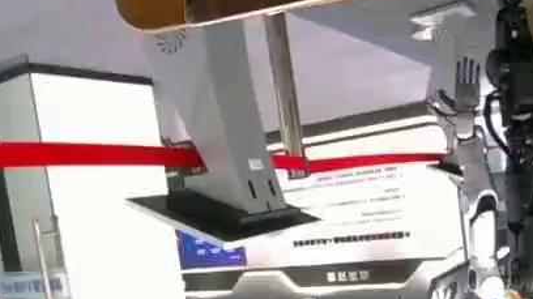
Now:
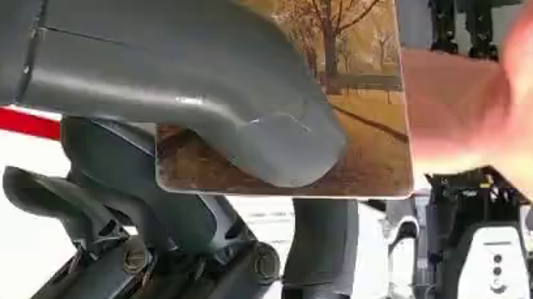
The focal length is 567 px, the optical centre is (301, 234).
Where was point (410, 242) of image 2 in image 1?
[490, 214]
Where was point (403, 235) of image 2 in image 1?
[482, 209]
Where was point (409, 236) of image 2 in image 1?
[489, 210]
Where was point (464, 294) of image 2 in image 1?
out of view
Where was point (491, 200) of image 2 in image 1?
out of view
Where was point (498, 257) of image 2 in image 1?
out of view
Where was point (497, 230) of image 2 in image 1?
out of view
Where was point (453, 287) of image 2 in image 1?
out of view
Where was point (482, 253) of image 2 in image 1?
out of view
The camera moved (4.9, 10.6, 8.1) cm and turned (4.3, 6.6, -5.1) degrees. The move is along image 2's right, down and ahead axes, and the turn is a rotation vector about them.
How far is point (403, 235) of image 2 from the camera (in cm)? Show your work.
Same point in image 1: (482, 209)
Lens distortion: small
With the camera's turn undone = (482, 209) rotated by (-4.3, -6.6, 5.1) degrees = (412, 265)
Shift in y = 265 − 235 = 30 px
Pixels from centre = 265 − 234 = 31 px
Depth = (focal length × move down − pixels from centre × move ahead) / shift = (567 × 10.6 − 31 × 8.1) / 30 = (6010.2 − 251.1) / 30 = 5759.1 / 30 = 192.0 cm
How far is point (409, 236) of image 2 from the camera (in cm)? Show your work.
Same point in image 1: (489, 210)
Lens distortion: small
With the camera's turn undone = (489, 210) rotated by (-4.3, -6.6, 5.1) degrees = (418, 266)
Shift in y = 266 − 236 = 30 px
Pixels from centre = 266 − 234 = 32 px
Depth = (focal length × move down − pixels from centre × move ahead) / shift = (567 × 10.6 − 32 × 8.1) / 30 = (6010.2 − 259.2) / 30 = 5751 / 30 = 191.7 cm
